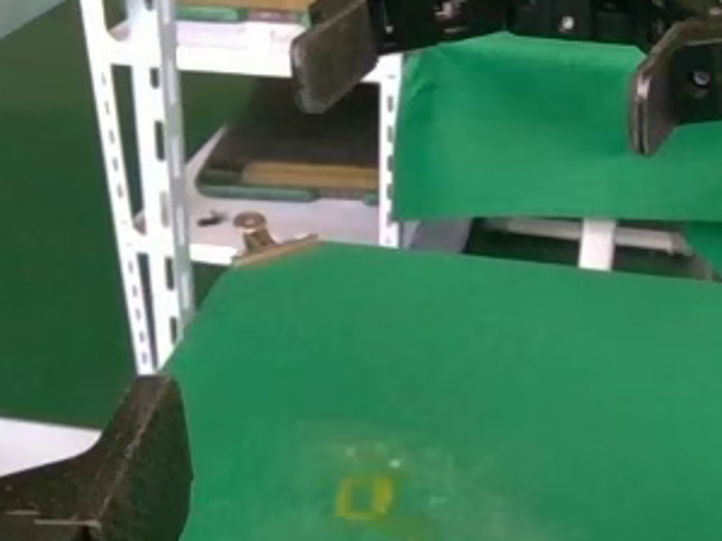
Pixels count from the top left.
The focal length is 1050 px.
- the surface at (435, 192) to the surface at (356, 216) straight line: 45 cm.
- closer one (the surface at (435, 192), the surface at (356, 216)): The surface at (435, 192).
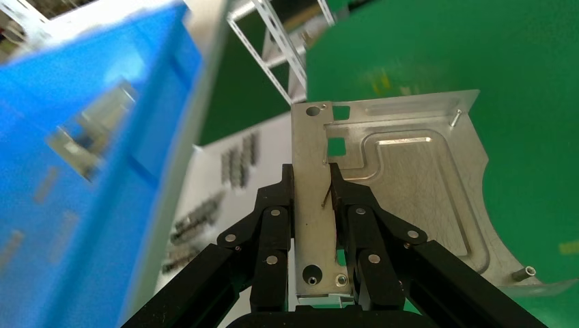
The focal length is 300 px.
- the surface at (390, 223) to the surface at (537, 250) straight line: 33 cm.
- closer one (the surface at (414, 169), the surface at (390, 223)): The surface at (390, 223).
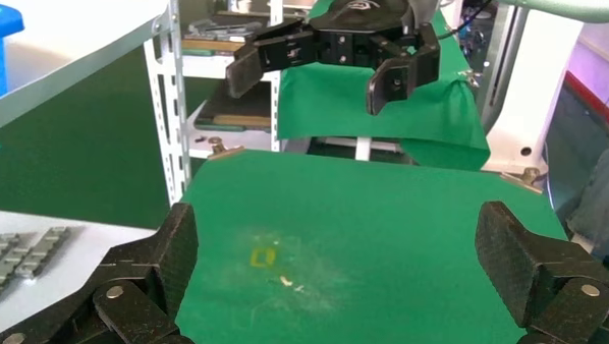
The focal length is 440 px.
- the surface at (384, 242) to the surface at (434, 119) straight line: 85 cm.
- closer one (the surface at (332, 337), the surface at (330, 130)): The surface at (332, 337).
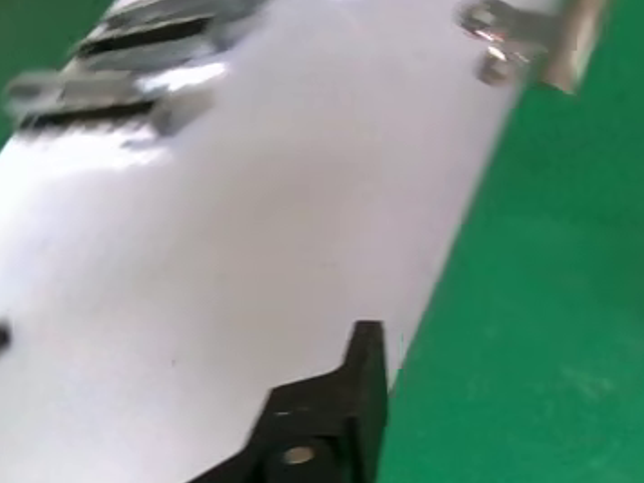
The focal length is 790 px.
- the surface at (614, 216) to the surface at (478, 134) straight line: 21 cm.
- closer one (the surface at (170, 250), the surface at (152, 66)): The surface at (170, 250).
